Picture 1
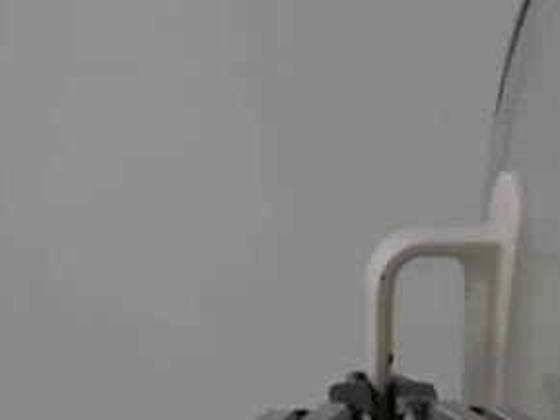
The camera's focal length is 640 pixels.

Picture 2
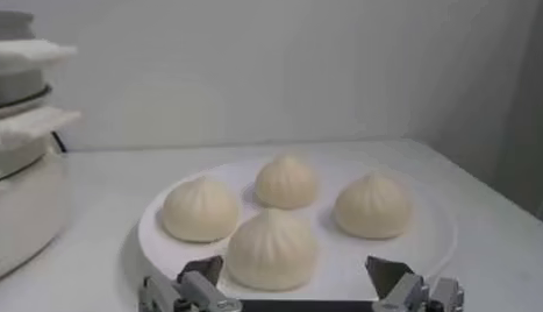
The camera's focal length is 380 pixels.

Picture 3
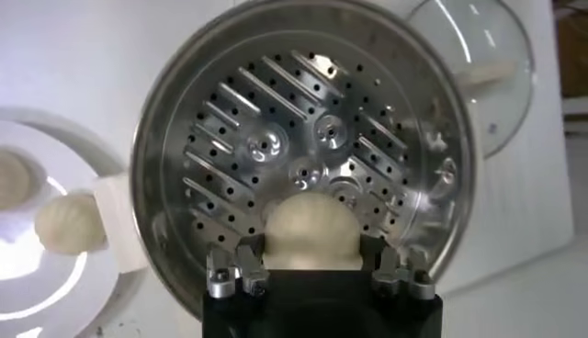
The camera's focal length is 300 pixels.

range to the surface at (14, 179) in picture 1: 630 millimetres.
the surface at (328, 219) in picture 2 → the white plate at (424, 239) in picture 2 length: 111 millimetres.
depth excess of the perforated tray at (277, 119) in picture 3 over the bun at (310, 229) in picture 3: 61 millimetres.
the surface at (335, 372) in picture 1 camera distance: 639 millimetres.
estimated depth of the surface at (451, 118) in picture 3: 280 millimetres.
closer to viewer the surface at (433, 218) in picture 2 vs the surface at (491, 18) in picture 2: The surface at (433, 218) in picture 2.
